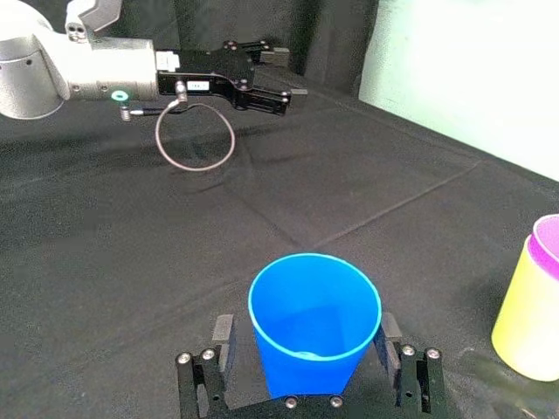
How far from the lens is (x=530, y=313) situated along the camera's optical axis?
19.8 cm

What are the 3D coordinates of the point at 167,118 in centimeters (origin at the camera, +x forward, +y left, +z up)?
(55.3, 18.6, 15.6)

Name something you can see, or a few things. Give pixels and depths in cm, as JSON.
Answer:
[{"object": "blue cup", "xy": [315, 336], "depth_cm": 22.0}]

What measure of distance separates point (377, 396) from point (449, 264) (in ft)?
0.485

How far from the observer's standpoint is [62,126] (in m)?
0.519

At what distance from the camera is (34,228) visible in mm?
327

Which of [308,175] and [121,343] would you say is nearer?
[121,343]

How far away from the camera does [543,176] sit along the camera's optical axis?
43.3 cm

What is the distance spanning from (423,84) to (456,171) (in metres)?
0.480

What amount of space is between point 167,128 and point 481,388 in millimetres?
492

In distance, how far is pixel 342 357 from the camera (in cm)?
14.6

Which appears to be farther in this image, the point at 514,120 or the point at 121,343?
the point at 514,120

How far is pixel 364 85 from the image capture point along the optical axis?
3.222 feet

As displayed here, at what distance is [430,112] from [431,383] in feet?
2.692

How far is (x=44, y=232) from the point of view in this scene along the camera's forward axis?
1.060 feet

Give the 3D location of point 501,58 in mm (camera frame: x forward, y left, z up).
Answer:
(667, -428, 306)

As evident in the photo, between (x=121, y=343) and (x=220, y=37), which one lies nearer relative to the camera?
(x=121, y=343)

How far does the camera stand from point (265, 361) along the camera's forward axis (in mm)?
168
